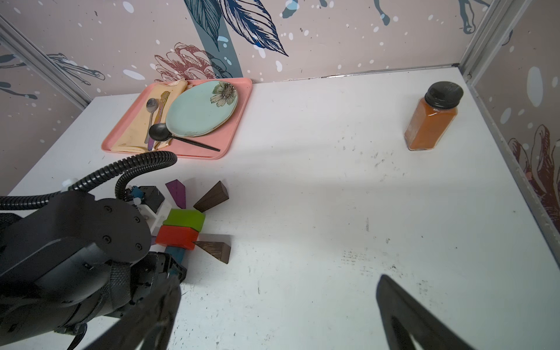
Prompt: I want to know how far the surface at (499, 277) is from the camera. Roughly is fine. Tell me briefly.
Response: About 249 millimetres.

Prompt: Does the camera see the surface at (137, 103) from a shorter distance than the surface at (486, 324)? True or false?
Response: false

Prompt: Camera distance of the surface at (306, 332)? Roughly is fine. Tell me briefly.
Response: Maybe 258 millimetres.

Prompt: Of the surface at (351, 50) and the surface at (173, 74), which lies nearer to the camera? Answer in a sentence.
Response: That would be the surface at (351, 50).

Prompt: How far does the camera sit from the surface at (155, 256)? Roughly is fine. Answer in a sentence.
Response: It's 239 millimetres away.

Prompt: Based on this photo, what's the distance between the surface at (499, 277) and the surface at (137, 103)? Roughly is fine. Answer in a sentence.
Response: I get 872 millimetres.

